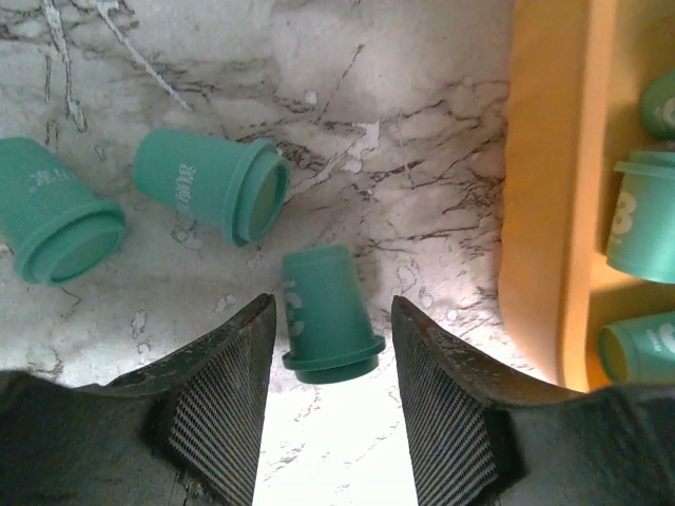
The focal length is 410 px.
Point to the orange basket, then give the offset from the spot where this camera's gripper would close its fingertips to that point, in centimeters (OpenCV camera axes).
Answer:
(539, 211), offset (6.4, -3.0, -3.3)

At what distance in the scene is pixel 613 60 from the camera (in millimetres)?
153

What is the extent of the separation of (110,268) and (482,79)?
6.21 inches

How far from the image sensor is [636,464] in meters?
0.033

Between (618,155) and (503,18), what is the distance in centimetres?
6.8

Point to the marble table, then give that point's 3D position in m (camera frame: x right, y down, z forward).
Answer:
(421, 158), at (0.032, -0.037, 0.157)

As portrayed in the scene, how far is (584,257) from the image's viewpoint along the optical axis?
9.7 centimetres

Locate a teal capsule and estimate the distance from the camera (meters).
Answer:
[321,327], 0.133 meters

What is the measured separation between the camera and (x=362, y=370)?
0.441 ft

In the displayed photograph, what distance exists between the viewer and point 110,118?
0.148 metres

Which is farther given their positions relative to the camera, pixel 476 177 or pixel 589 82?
pixel 476 177

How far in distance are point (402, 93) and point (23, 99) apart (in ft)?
0.448

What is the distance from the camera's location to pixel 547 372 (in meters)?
0.114

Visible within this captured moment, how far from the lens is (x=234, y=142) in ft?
0.427

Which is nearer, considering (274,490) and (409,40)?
(409,40)

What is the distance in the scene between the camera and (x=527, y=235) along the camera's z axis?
12.5 centimetres

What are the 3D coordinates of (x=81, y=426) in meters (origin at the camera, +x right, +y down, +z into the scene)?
(-0.026, 0.018, 0.042)

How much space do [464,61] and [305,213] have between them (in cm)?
8.2

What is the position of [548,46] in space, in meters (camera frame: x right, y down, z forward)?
(0.058, -0.057, 0.112)

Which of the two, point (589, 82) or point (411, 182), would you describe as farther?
point (411, 182)
